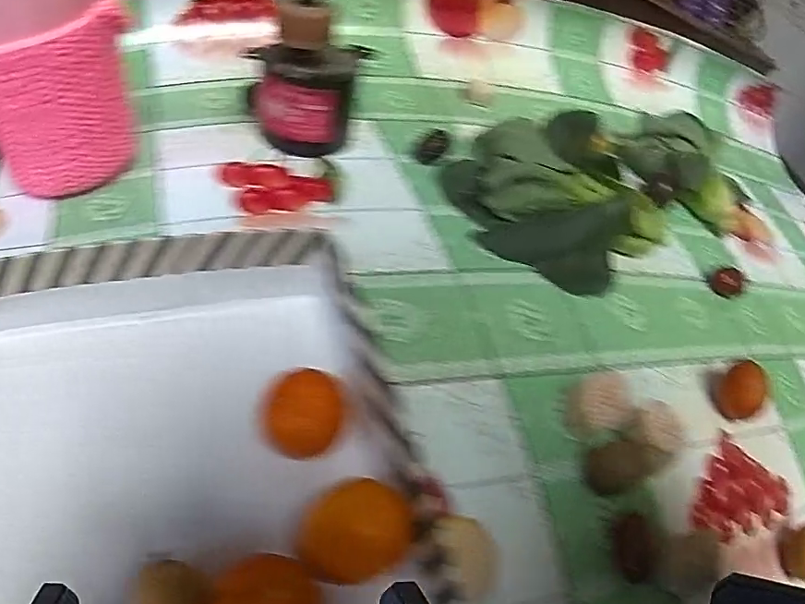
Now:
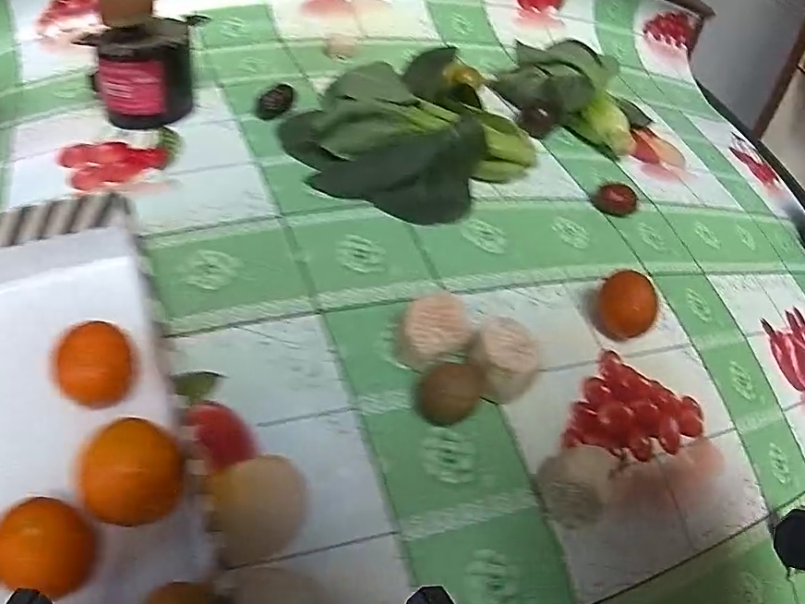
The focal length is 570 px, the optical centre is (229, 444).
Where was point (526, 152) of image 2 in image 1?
[658, 230]
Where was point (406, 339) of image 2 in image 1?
[579, 414]
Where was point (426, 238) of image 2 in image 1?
[582, 310]
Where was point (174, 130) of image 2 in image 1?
[334, 162]
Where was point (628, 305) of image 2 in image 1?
[746, 393]
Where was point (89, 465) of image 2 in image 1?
[320, 521]
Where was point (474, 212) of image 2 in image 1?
[617, 286]
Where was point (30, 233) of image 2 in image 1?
[226, 260]
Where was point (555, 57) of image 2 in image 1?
[674, 131]
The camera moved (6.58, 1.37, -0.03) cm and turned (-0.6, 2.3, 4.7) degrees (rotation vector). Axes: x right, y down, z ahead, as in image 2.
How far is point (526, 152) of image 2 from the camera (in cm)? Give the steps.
Same point in image 1: (658, 230)
Lens distortion: too large to triangulate
Estimated depth ≈ 24.8 cm
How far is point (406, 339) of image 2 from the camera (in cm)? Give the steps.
Same point in image 1: (579, 414)
Lens distortion: too large to triangulate
Estimated depth ≈ 20.2 cm
